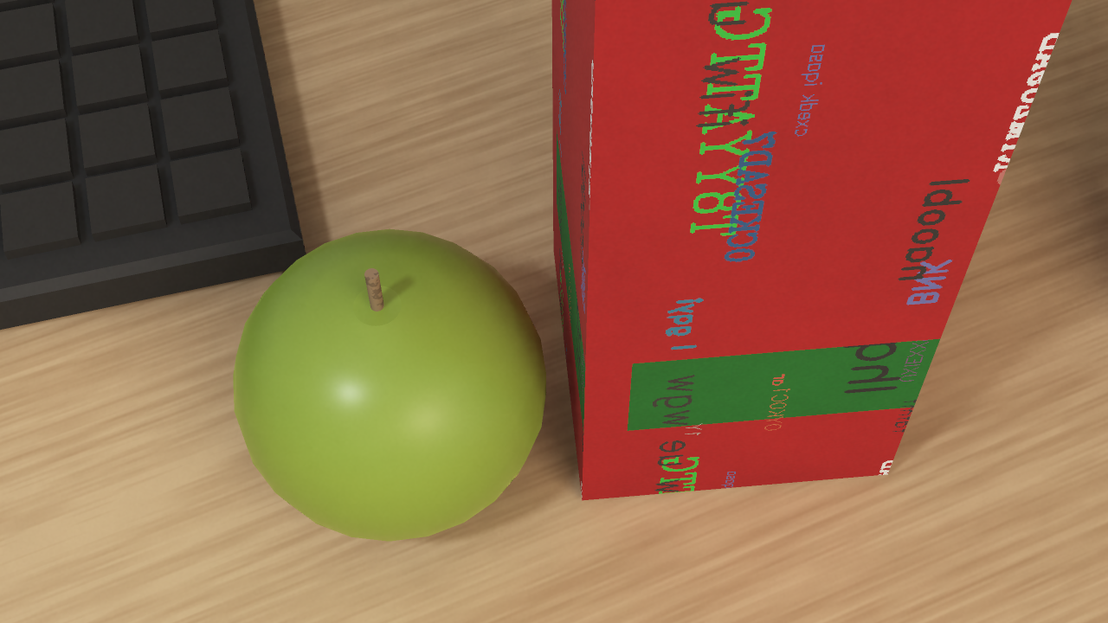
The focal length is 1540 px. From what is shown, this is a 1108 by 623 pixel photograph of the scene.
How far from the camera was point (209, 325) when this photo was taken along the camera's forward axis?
34.6 centimetres

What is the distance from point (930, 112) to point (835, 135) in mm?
14

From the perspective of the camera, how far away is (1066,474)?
325mm

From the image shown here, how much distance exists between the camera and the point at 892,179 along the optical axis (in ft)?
0.78

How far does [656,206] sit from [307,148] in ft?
0.52

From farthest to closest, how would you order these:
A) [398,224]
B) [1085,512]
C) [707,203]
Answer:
1. [398,224]
2. [1085,512]
3. [707,203]

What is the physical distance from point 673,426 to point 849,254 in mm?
60

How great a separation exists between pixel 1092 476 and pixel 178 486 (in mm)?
192

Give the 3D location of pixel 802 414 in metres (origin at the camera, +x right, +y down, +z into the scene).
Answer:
(0.048, 0.020, 0.298)

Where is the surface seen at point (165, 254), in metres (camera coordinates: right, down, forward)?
(-0.085, -0.012, 0.339)

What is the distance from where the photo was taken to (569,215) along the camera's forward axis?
28.8 centimetres

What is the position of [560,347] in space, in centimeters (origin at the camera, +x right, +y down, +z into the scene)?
(0.1, 0.8, 34.2)

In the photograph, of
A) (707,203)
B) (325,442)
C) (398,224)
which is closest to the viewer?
(707,203)

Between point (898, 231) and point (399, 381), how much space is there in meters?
0.09

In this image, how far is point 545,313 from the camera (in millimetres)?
347

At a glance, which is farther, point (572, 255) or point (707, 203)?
point (572, 255)

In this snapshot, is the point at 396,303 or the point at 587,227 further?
the point at 396,303

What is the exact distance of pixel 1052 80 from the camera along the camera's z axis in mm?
385

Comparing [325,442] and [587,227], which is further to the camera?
[325,442]

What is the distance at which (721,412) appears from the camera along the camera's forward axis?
0.29 meters

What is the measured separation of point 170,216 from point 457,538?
0.324ft

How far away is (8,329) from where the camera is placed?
34.5cm

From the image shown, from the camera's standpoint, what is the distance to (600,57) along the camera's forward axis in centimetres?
20.8
